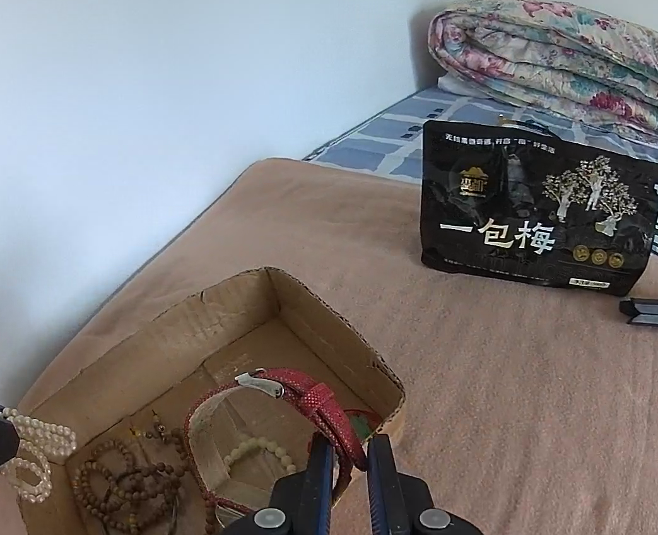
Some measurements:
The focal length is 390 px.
Operator: Is it the point at (407,490) or the point at (35,170) that's farther from the camera? Reply in plain English.
Robot: the point at (35,170)
Operator: So how far away from us is the point at (540,274) in this picture? Reply in plain English.
Robot: About 33.9 cm from the camera.
Operator: From where this photo was taken, how far away is the point at (455,33)? Reply in plain English.
Robot: 82.9 cm from the camera.
Operator: Please estimate how far the point at (427,341) lies from the point at (455,33). Reply in plain English.
Robot: Roughly 88.1 cm.
Operator: How much further from the lens than the point at (304,478) is the point at (129,259)? Reply in plain English.
Robot: Around 35.0 cm deeper.
Operator: Give the depth of the point at (427,341) relative to the camera. Reply in plain English.
Robot: Approximately 31.1 cm.
